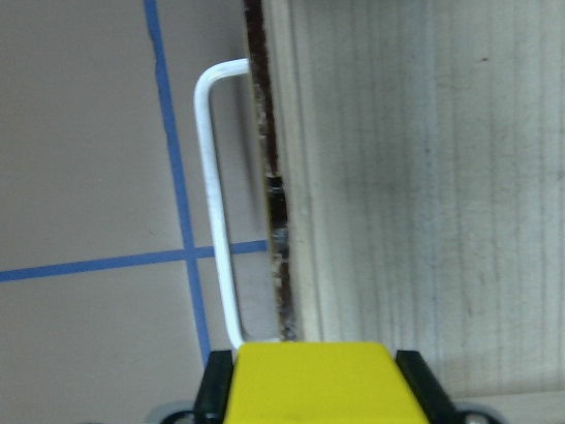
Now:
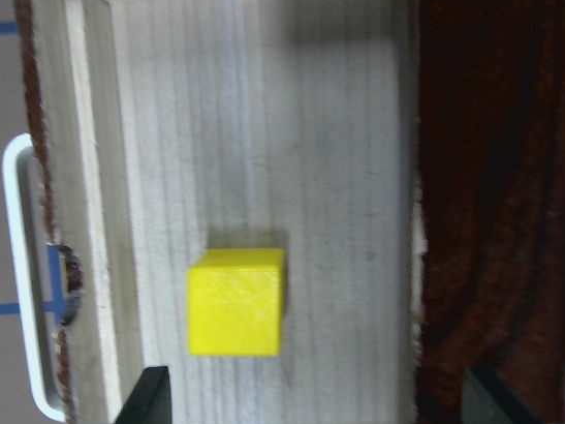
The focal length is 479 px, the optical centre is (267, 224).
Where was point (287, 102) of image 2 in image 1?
[475, 14]
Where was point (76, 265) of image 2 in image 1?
[283, 198]
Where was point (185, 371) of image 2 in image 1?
[362, 306]
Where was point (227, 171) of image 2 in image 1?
[408, 94]
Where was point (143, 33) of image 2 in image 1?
out of view
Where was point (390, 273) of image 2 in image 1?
out of view
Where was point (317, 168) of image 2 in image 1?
[506, 83]
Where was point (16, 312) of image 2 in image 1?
[148, 263]
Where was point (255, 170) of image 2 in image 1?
[438, 90]
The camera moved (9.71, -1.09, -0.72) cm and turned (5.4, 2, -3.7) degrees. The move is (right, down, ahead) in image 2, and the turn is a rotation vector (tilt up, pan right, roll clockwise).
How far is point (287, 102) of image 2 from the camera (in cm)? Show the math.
Match in image 1: (475, 14)
Lens distortion: small
With the camera's turn undone = (475, 14) rotated by (-5.4, -2, 3.7) degrees = (460, 81)
Shift in x = 460 − 287 = 173 px
Pixels from centre = 460 − 267 = 193 px
Depth = (focal length × move right − pixels from centre × move ahead) / shift = (479 × 9.71 − 193 × (-0.72)) / 173 = (4651.09 − (-138.96)) / 173 = 4790.05 / 173 = 27.7 cm
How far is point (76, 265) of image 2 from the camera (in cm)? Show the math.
Match in image 1: (283, 198)
Lens distortion: small
With the camera's turn undone = (283, 198) rotated by (-5.4, -2, 3.7) degrees = (266, 244)
Shift in x = 266 − 76 = 190 px
Pixels from centre = 266 − 267 = -1 px
Depth = (focal length × move right − pixels from centre × move ahead) / shift = (479 × 9.71 − (-1) × (-0.72)) / 190 = (4651.09 − 0.72) / 190 = 4650.37 / 190 = 24.5 cm
